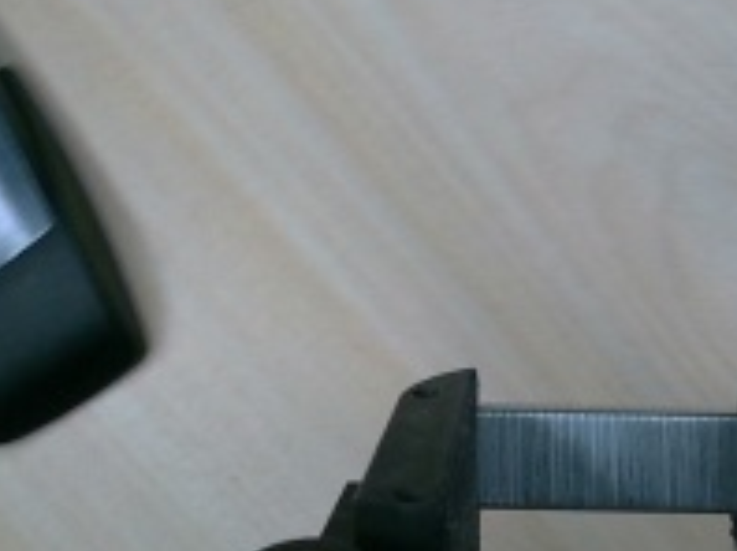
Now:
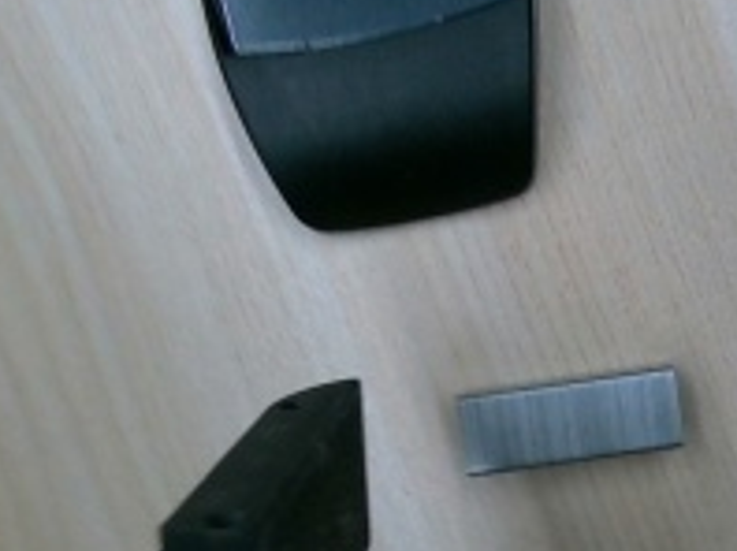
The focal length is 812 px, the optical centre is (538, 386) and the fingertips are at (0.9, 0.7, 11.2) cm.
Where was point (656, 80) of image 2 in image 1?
[214, 237]
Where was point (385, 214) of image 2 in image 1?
[39, 414]
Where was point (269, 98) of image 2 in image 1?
out of view
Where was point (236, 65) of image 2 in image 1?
out of view
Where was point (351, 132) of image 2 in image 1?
out of view
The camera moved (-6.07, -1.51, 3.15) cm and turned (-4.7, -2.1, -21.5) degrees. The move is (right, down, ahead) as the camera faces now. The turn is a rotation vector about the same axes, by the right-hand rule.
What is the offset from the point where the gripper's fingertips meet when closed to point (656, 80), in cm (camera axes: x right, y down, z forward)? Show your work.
Same point in image 1: (214, 237)
Lens distortion: small
With the camera's turn undone = (214, 237) rotated by (4.7, 2.1, 21.5) degrees = (330, 66)
Disparity in x = 330 - 656 = -326 px
Pixels from centre = 330 - 538 = -208 px
Depth = (focal length * move right - pixels from centre * move ahead) / disparity = (812 * (-6.07) - (-208) * 3.15) / (-326) = (-4928.84 - (-655.2)) / (-326) = -4273.64 / (-326) = 13.1 cm
Right of the camera = (x - centre x) * depth / focal length = (656 - 538) * 13.1 / 812 = 1.9 cm
Down from the camera = (y - centre y) * depth / focal length = (80 - 386) * 13.1 / 812 = -4.9 cm
From the fingertips = (right, down, depth) - fingertips = (1.9, -4.9, 13.1) - (0.9, 0.7, 11.2) = (1.0, -5.6, 1.9) cm
Between the fingers? no
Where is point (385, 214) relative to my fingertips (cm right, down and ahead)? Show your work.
Same point in image 1: (39, 414)
Lens distortion: small
With the camera's turn undone = (39, 414) rotated by (4.7, 2.1, 21.5) degrees = (110, 172)
Disparity in x = 110 - 385 = -275 px
Pixels from centre = 110 - 538 = -428 px
Depth = (focal length * move right - pixels from centre * move ahead) / disparity = (812 * (-6.07) - (-428) * 3.15) / (-275) = (-4928.84 - (-1348.2)) / (-275) = -3580.64 / (-275) = 13.0 cm
Right of the camera = (x - centre x) * depth / focal length = (385 - 538) * 13.0 / 812 = -2.4 cm
Down from the camera = (y - centre y) * depth / focal length = (214 - 386) * 13.0 / 812 = -2.8 cm
From the fingertips = (right, down, depth) - fingertips = (-2.4, -2.8, 13.0) - (0.9, 0.7, 11.2) = (-3.3, -3.5, 1.8) cm
Between the fingers? no
